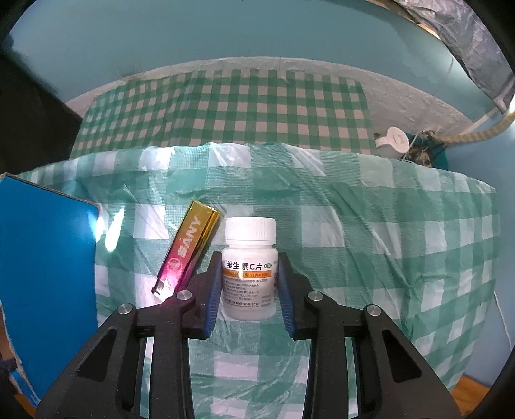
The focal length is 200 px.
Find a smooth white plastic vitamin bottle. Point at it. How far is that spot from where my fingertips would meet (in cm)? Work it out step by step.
Where the fingertips would meet: at (251, 263), depth ~ 12.9 cm
Smooth white plastic vitamin bottle: at (249, 259), depth ~ 9.8 cm
Ahead = object depth - fingertip depth = 9.8 - 12.9 = -3.1 cm
Right of the fingertips ~ -0.1 cm
Down from the fingertips ~ -1.1 cm
Straight-line distance = sqrt(ahead**2 + right**2 + down**2) = sqrt((-3.1)**2 + (-0.1)**2 + (-1.1)**2) = 3.3 cm
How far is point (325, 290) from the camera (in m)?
0.125
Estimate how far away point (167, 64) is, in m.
0.534
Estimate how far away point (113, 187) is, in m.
0.153
